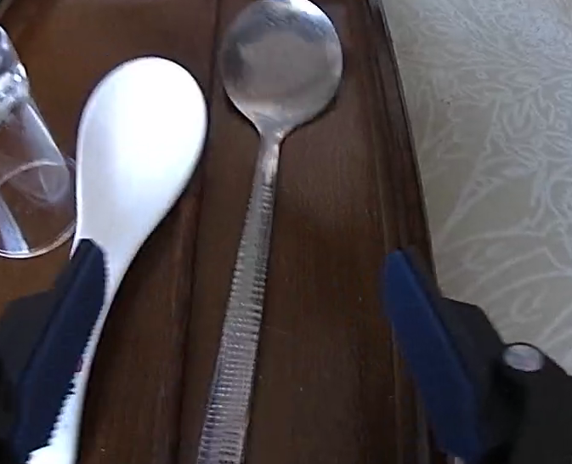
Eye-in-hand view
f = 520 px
Of the point at (x=443, y=9) and the point at (x=16, y=122), the one nearer the lens is the point at (x=16, y=122).
In camera coordinates, the point at (x=368, y=158) has a depth of eighteen centimetres.
The depth of the point at (x=127, y=206) is fifteen centimetres.
Along the camera's viewing axis, the point at (x=203, y=225) is sixteen centimetres out.
Seen from the camera, the point at (x=495, y=297) lies at a depth of sixteen centimetres.
From where the picture was taken, the point at (x=534, y=251) is about seventeen centimetres away.
Between the point at (x=368, y=158) and the point at (x=495, y=297), the distance is seven centimetres.
